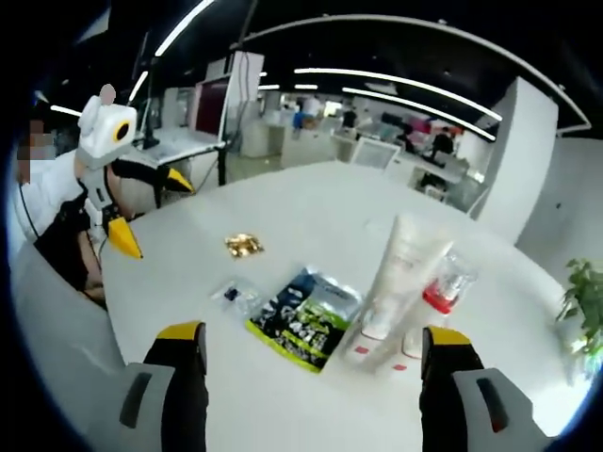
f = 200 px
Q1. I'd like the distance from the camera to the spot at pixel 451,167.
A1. That's 2.67 metres.

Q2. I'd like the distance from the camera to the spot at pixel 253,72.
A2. That's 2.82 metres.

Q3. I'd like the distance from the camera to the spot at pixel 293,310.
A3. That's 0.27 metres.

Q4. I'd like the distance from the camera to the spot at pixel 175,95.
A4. That's 2.31 metres.

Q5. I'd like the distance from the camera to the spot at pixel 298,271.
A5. That's 0.34 metres.

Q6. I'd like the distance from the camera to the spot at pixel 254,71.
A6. That's 2.82 metres.

